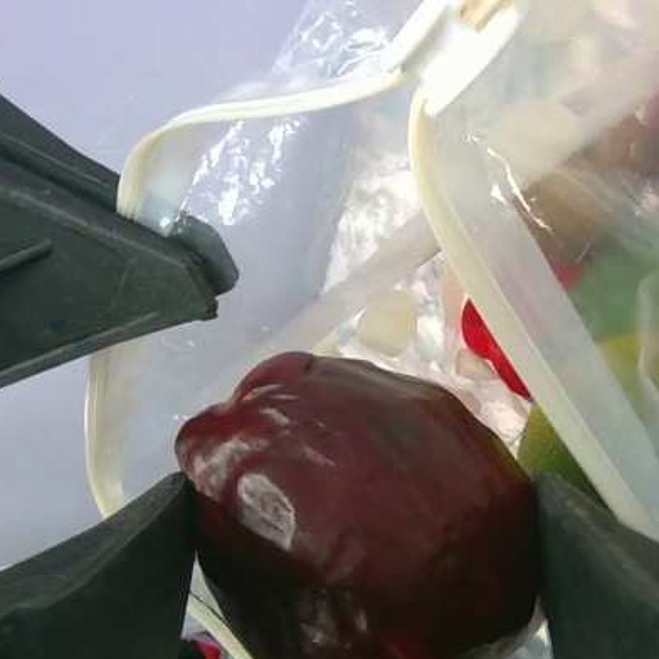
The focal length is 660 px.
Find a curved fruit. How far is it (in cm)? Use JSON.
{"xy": [369, 552], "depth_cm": 11.6}
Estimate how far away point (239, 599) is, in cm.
12.9
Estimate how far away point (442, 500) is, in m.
0.12
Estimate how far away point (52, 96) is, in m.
0.54
